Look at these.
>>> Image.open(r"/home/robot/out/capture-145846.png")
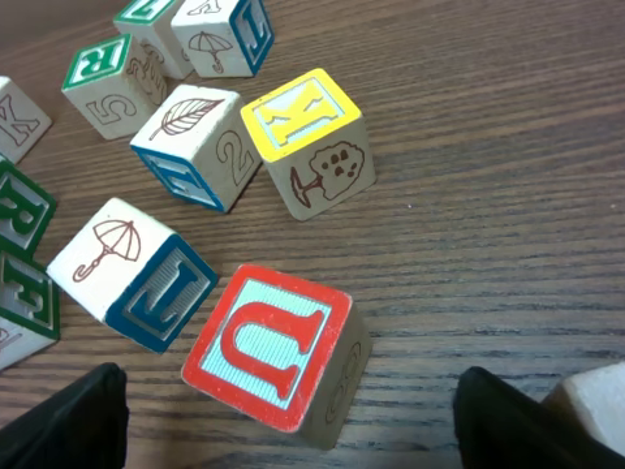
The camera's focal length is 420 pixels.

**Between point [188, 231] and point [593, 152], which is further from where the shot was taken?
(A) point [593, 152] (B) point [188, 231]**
B

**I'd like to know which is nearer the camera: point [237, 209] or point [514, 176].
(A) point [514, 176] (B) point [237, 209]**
A

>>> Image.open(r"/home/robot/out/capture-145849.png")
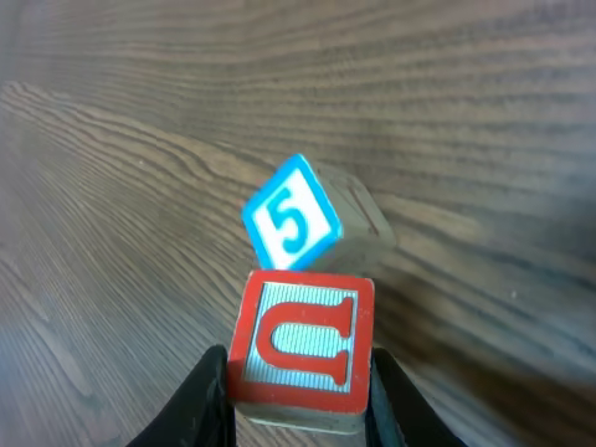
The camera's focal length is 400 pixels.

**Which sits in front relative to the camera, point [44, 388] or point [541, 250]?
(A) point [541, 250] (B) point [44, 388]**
A

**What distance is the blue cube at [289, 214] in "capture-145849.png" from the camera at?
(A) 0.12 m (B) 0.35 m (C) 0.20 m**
A

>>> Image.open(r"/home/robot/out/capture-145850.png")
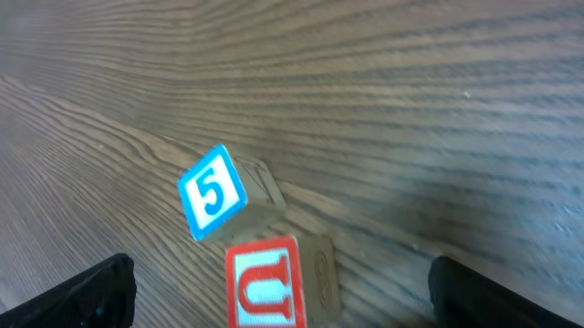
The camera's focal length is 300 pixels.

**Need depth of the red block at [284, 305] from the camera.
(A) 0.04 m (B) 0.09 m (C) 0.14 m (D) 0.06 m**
B

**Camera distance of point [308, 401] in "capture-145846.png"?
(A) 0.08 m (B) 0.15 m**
A

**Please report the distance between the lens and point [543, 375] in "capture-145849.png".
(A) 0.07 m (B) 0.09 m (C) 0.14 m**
B

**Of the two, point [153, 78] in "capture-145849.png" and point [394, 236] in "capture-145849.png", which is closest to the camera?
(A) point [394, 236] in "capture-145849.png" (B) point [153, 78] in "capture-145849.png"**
A

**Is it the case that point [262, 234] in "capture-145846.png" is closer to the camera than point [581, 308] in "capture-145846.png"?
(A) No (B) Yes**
A

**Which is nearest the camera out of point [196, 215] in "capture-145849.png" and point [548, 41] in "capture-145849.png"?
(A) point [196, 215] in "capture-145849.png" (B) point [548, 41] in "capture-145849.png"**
B

